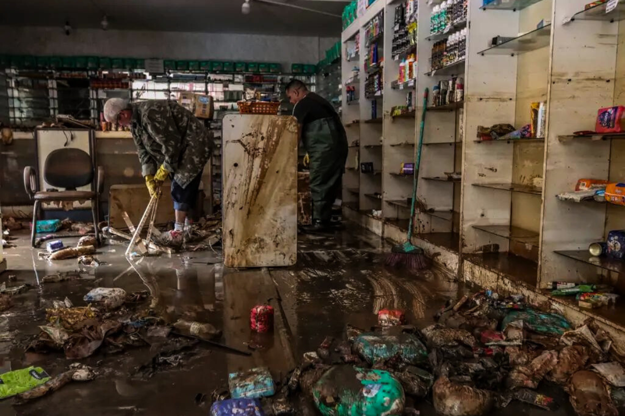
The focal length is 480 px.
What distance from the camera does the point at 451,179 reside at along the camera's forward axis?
14.3 ft

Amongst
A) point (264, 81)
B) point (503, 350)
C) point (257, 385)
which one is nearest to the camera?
point (257, 385)

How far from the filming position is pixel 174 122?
4.84m

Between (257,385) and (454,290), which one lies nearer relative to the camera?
(257,385)

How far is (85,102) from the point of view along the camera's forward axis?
1042 cm

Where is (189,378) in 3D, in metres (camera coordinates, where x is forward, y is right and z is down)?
(2.23, -0.57, 0.79)

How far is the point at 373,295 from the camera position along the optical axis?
3475mm

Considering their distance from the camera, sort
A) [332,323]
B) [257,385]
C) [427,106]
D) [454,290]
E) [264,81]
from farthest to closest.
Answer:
[264,81] > [427,106] > [454,290] > [332,323] > [257,385]

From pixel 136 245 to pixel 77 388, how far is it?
3.03 m

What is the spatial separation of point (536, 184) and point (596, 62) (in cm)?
106

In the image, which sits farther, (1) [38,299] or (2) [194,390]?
(1) [38,299]

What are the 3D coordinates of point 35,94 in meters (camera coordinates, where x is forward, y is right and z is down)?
(10.23, -5.88, -2.41)

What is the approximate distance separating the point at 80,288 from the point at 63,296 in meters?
0.20

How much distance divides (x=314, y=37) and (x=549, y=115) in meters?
9.69

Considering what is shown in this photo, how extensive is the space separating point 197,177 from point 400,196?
7.66 ft

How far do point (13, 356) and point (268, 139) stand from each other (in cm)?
234

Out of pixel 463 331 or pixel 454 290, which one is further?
pixel 454 290

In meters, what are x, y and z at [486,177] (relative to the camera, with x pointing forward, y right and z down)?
(3.90, 1.40, -0.25)

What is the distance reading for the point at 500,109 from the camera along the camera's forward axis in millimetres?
3842

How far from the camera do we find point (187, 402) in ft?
6.63

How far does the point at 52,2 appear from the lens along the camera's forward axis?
8.91m

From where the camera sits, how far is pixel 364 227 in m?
6.49

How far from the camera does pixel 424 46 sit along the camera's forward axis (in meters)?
4.72
